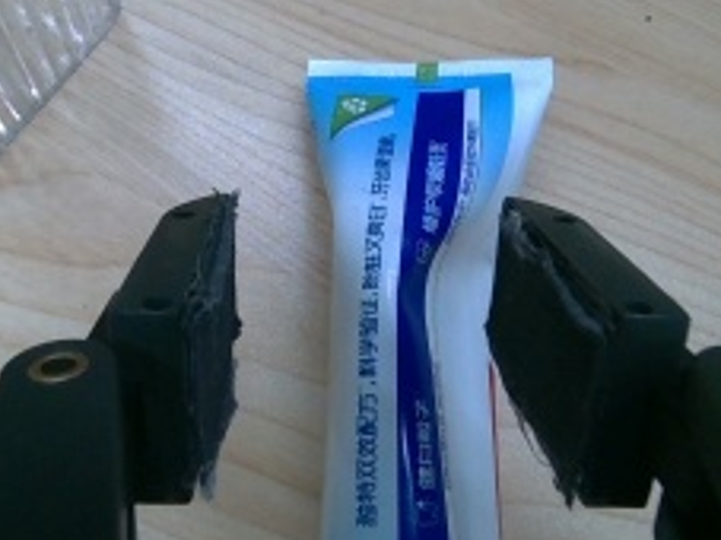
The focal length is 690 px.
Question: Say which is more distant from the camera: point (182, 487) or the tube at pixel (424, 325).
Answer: tube at pixel (424, 325)

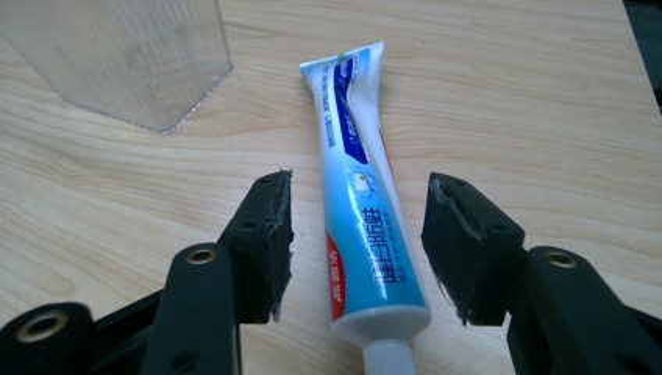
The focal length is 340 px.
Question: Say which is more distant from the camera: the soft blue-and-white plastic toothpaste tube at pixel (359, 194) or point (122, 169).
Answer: point (122, 169)

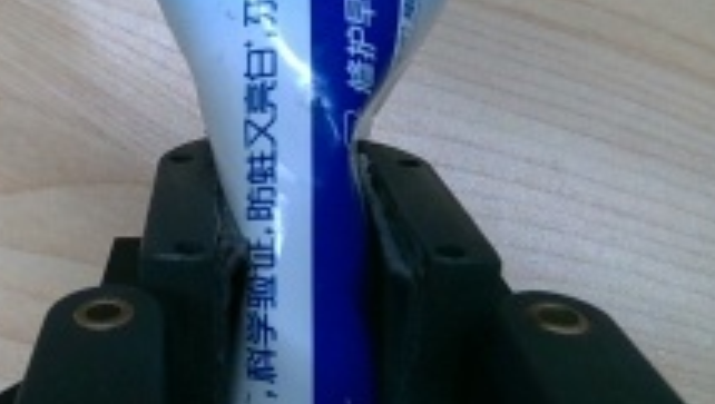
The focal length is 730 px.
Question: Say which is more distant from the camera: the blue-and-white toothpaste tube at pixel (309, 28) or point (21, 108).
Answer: point (21, 108)

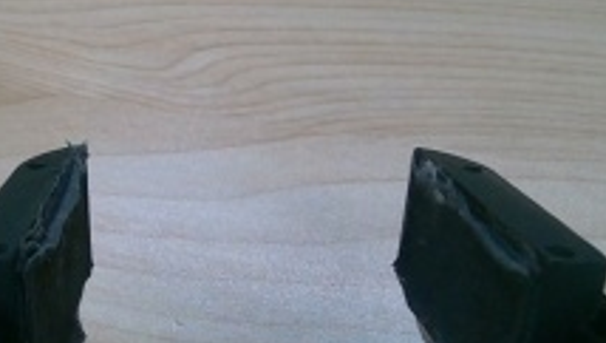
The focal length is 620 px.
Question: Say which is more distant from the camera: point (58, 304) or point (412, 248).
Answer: point (412, 248)

